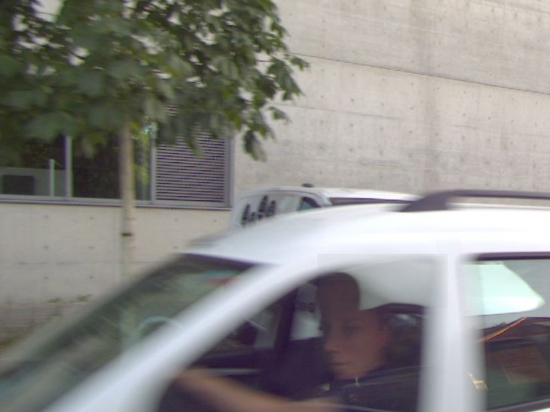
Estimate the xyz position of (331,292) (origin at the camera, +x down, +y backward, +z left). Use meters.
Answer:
(0.26, -2.04, -0.18)

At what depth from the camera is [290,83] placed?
6825 millimetres

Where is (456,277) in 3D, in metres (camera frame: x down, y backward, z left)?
(0.21, -1.96, -0.56)

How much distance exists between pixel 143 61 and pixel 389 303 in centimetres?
399

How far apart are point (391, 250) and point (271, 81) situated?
458 cm

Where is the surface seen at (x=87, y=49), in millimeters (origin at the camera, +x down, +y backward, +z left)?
(-970, -4746, 1174)

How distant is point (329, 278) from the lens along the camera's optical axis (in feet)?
7.20

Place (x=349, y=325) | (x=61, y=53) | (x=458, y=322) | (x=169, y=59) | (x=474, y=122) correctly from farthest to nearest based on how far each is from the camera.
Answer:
(x=474, y=122)
(x=61, y=53)
(x=169, y=59)
(x=349, y=325)
(x=458, y=322)

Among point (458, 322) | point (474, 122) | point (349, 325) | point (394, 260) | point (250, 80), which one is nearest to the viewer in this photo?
point (394, 260)

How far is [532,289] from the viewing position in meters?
2.01

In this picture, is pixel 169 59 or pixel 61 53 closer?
pixel 169 59

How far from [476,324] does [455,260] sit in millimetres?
427

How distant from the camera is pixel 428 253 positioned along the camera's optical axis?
6.55 feet

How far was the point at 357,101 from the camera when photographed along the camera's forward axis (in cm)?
1261

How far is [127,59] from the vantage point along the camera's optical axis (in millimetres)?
5071

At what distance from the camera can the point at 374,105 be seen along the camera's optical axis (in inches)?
500

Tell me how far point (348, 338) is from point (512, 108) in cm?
1183

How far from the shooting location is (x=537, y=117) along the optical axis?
1383cm

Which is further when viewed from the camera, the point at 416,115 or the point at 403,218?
the point at 416,115

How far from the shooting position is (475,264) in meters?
1.95

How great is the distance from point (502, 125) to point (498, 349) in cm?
1137

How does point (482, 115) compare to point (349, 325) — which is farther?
point (482, 115)

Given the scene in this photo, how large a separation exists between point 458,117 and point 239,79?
320 inches
